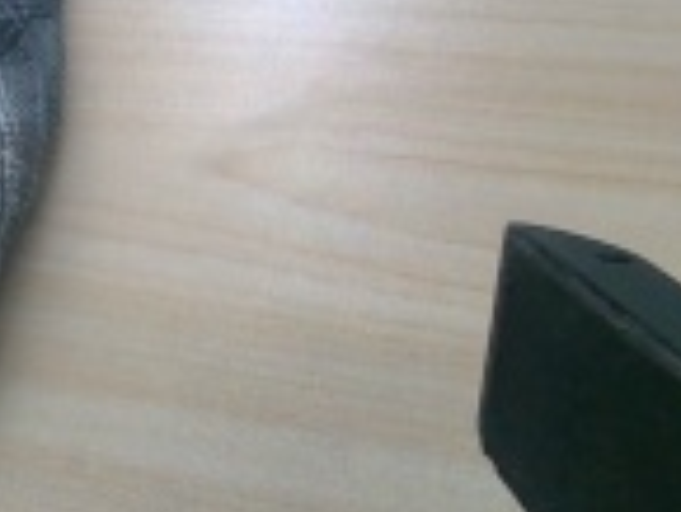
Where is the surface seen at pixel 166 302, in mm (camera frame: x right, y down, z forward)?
(-27, 7, 160)

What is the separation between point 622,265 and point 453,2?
0.136 metres

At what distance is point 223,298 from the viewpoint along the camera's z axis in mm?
162

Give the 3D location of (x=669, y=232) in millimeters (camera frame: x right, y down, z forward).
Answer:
(50, -4, 179)

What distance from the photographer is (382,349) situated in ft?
0.518

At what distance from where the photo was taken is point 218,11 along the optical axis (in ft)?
0.708

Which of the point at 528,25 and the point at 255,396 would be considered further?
the point at 528,25

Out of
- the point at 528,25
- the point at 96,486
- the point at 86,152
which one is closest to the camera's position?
the point at 96,486

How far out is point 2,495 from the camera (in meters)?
0.134

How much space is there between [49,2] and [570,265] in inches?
5.59

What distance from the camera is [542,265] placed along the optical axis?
0.097 metres

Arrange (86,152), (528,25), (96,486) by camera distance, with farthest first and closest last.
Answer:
(528,25)
(86,152)
(96,486)

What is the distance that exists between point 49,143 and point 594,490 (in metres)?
0.124

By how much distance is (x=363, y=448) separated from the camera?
0.478ft

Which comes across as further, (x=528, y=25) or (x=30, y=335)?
(x=528, y=25)

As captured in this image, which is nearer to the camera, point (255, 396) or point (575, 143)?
point (255, 396)

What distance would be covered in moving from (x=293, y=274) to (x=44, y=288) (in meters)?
0.040

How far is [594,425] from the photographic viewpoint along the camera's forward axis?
0.295ft

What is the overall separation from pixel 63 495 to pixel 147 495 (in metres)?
0.012

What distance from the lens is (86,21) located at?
0.212m

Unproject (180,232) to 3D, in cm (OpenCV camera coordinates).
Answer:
(-2.7, -0.4, 17.1)

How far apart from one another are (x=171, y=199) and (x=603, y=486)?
10.4 centimetres

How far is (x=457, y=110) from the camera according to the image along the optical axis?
0.649 ft
